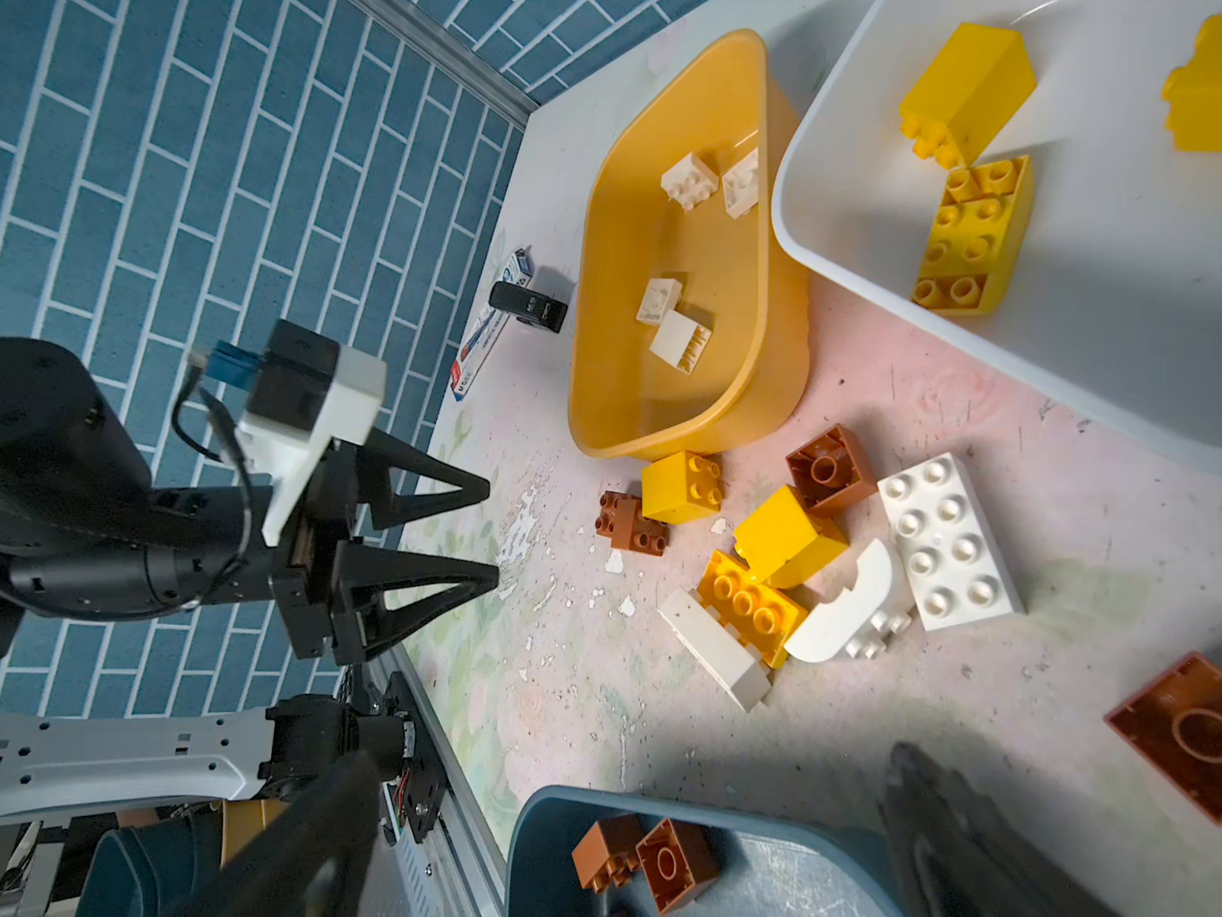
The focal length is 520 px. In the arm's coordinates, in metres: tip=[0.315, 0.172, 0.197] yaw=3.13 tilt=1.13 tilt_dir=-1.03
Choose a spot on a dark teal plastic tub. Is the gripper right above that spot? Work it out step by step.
Dark teal plastic tub: at (789, 867)
Spot straight below the gripper: (955, 743)
Error right in the picture: about -0.084 m
Error up in the picture: about -0.052 m
Picture right, in the arm's axes = (cos(yaw), sin(yaw)) = (cos(3.13), sin(3.13)) = (-1.000, 0.012)
Picture up, in the arm's axes = (-sin(yaw), cos(yaw)) = (-0.012, -1.000)
Move = error right * picture right + error up * picture up = -0.084 * (-1.000, 0.012) + (-0.052) * (-0.012, -1.000) = (0.085, 0.051) m
Target = tip + move = (0.315, 0.172) + (0.085, 0.051) = (0.400, 0.223) m
Length of the move = sqrt(0.085^2 + 0.051^2) = 0.099 m
Lined up (within 0.02 m)? 0.099 >= 0.02, so no
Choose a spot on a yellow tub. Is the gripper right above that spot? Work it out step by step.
Yellow tub: at (641, 409)
Spot straight below the gripper: (955, 743)
Error right in the picture: about -0.159 m
Error up in the picture: about 0.209 m
Picture right, in the arm's axes = (cos(yaw), sin(yaw)) = (cos(3.13), sin(3.13)) = (-1.000, 0.012)
Picture up, in the arm's axes = (-sin(yaw), cos(yaw)) = (-0.012, -1.000)
Move = error right * picture right + error up * picture up = -0.159 * (-1.000, 0.012) + 0.209 * (-0.012, -1.000) = (0.156, -0.211) m
Target = tip + move = (0.315, 0.172) + (0.156, -0.211) = (0.471, -0.039) m
Length of the move = sqrt(0.156^2 + (-0.211)^2) = 0.262 m
Lined up (within 0.02 m)? 0.262 >= 0.02, so no
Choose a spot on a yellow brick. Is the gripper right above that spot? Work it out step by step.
Yellow brick: at (789, 542)
Spot straight below the gripper: (955, 743)
Error right in the picture: about -0.043 m
Error up in the picture: about 0.082 m
Picture right, in the arm's axes = (cos(yaw), sin(yaw)) = (cos(3.13), sin(3.13)) = (-1.000, 0.012)
Picture up, in the arm's axes = (-sin(yaw), cos(yaw)) = (-0.012, -1.000)
Move = error right * picture right + error up * picture up = -0.043 * (-1.000, 0.012) + 0.082 * (-0.012, -1.000) = (0.042, -0.083) m
Target = tip + move = (0.315, 0.172) + (0.042, -0.083) = (0.357, 0.089) m
Length of the move = sqrt(0.042^2 + (-0.083)^2) = 0.093 m
Lined up (within 0.02 m)? 0.093 >= 0.02, so no
